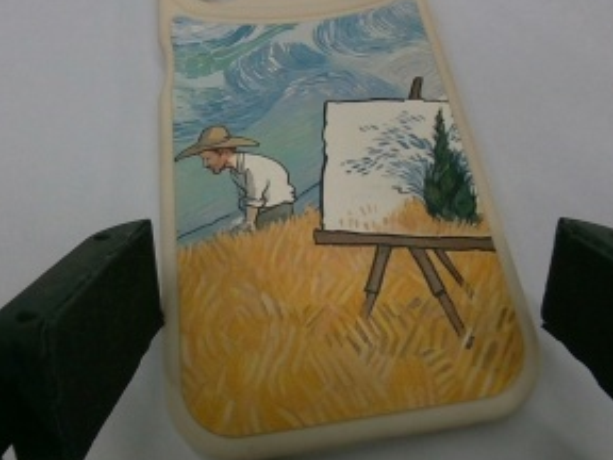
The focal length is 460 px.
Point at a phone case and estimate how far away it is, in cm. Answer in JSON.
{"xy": [352, 333], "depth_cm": 8.7}
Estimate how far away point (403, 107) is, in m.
0.12
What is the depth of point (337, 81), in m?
0.12
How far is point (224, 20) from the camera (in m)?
0.13
